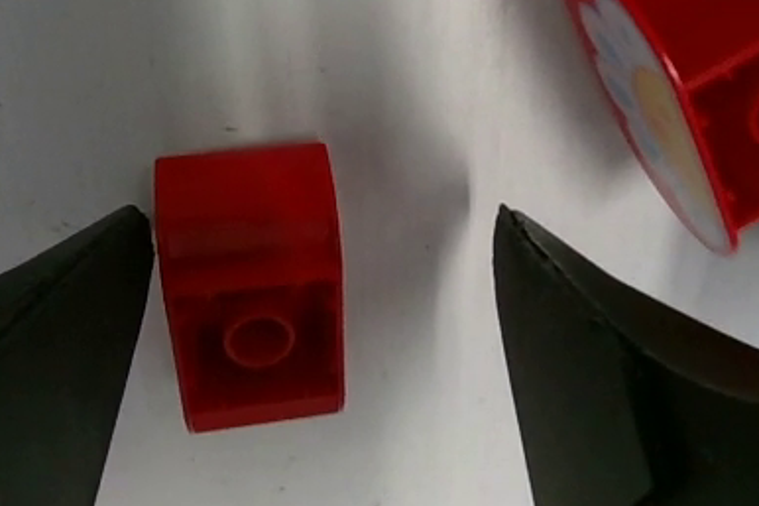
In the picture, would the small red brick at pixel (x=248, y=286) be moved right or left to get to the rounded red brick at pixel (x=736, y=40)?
Right.
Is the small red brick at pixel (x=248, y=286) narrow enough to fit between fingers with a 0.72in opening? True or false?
False.
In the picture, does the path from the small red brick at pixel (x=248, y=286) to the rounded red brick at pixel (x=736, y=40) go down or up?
Up.
